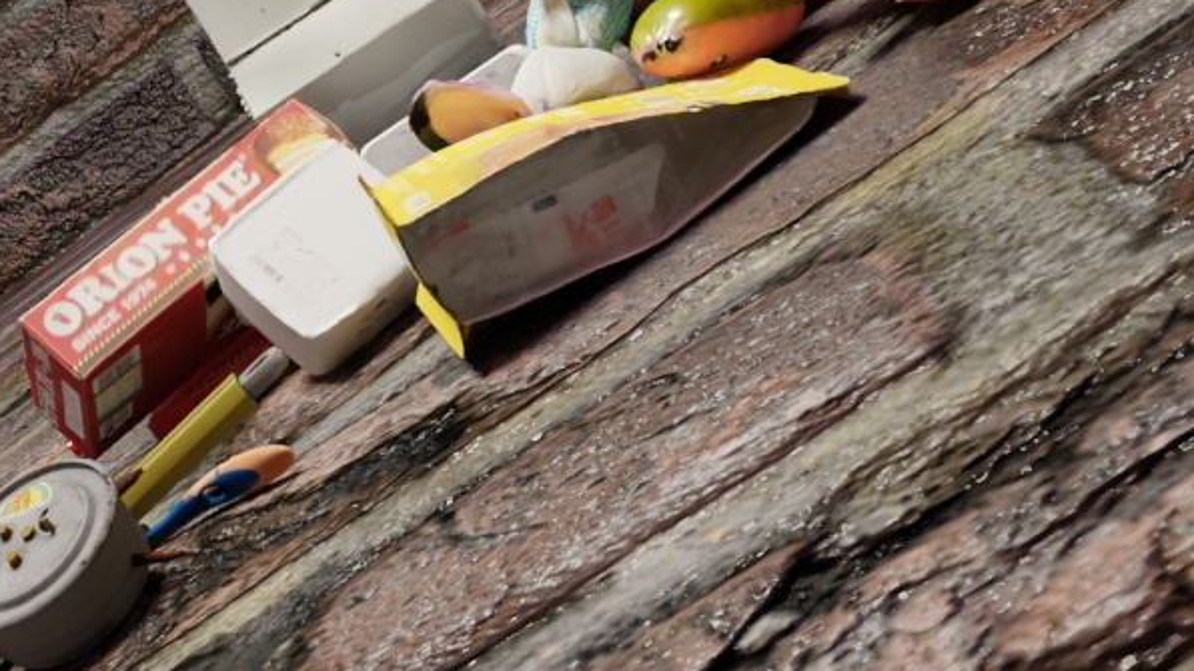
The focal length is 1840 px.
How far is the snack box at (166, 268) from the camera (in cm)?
115.2
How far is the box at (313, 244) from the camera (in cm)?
109.7
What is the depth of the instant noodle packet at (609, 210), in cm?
91.1
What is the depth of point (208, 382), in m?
1.185
